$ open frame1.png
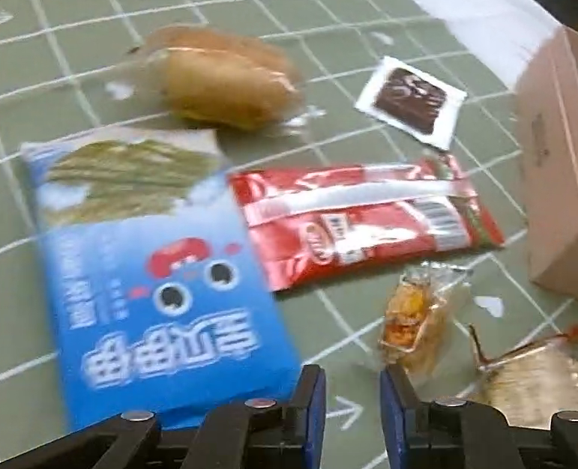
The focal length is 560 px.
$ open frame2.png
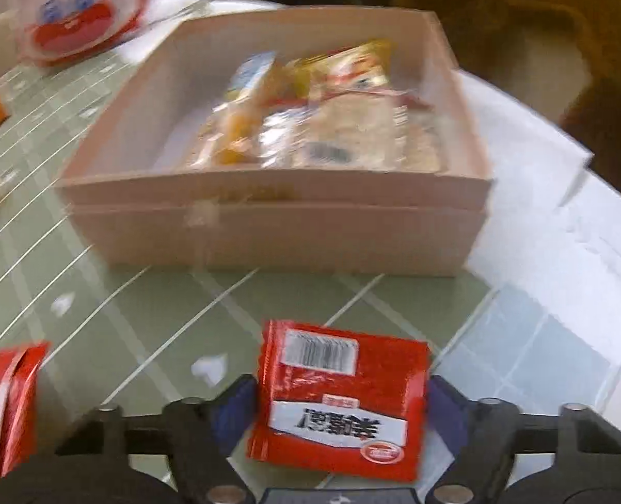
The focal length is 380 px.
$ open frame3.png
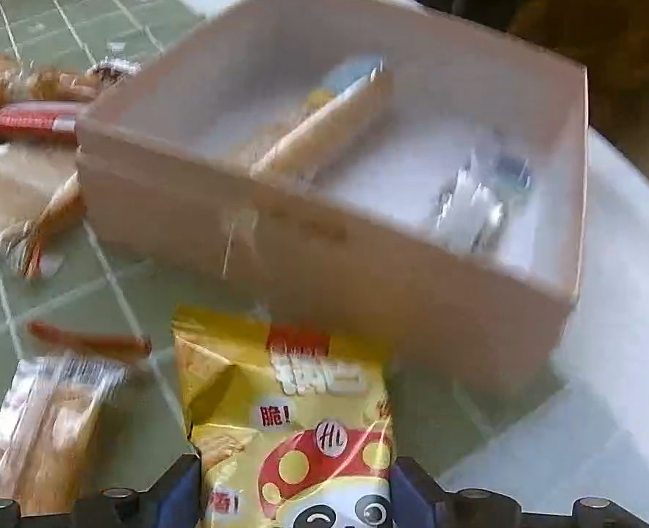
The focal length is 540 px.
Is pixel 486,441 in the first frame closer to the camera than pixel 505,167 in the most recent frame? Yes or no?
Yes.

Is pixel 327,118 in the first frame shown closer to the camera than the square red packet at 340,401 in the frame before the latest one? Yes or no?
No.

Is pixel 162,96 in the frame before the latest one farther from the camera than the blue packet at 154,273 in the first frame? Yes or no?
Yes.

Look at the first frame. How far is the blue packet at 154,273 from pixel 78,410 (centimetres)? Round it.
6

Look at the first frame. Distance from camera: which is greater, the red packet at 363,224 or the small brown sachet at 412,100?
small brown sachet

